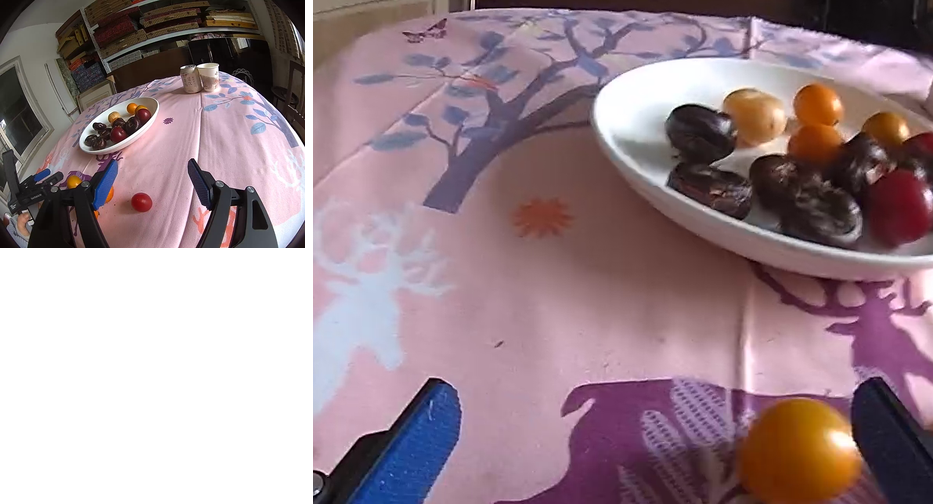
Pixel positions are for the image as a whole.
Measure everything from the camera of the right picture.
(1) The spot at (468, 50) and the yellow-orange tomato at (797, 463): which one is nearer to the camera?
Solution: That's the yellow-orange tomato at (797, 463).
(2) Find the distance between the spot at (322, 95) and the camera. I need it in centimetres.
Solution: That's 35.4 cm.
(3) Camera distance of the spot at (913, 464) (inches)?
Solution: It's about 2.8 in away.
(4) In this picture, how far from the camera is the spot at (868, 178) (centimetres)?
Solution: The spot at (868, 178) sits about 23.9 cm away.
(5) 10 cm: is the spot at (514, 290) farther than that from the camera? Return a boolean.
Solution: true
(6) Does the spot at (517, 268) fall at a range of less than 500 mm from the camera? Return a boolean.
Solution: true
